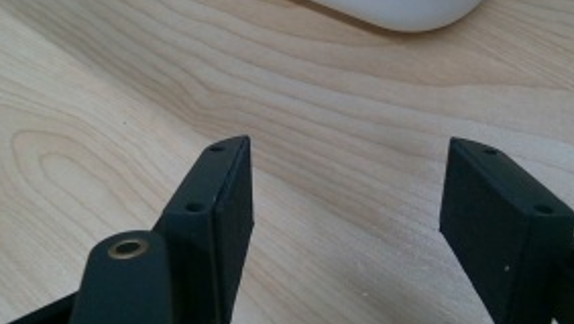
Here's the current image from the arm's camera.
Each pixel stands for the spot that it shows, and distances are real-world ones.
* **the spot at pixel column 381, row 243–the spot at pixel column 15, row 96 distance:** 18 cm.
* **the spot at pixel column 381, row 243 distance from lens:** 14 cm.
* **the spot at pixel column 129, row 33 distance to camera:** 21 cm.
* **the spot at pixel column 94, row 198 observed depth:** 18 cm.
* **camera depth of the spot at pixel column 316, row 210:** 15 cm.
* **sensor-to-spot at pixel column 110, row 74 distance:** 21 cm.
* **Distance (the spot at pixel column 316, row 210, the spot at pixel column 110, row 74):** 12 cm.
